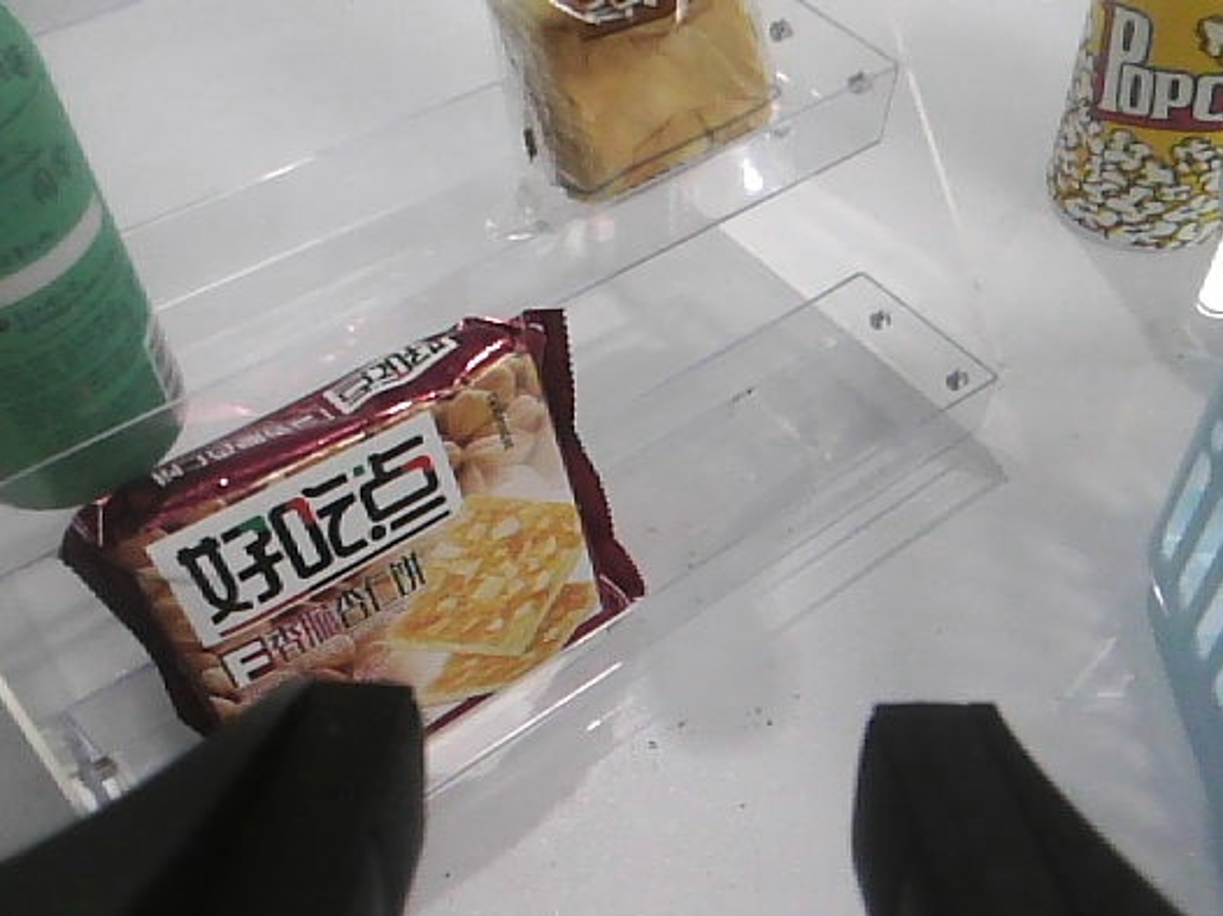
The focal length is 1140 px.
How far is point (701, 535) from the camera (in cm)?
44.0
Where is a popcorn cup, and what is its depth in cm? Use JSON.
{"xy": [1170, 82], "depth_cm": 47.0}
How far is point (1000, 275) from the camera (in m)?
0.532
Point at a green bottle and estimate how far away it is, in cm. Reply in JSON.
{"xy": [43, 382], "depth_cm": 28.3}
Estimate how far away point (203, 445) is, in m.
0.307
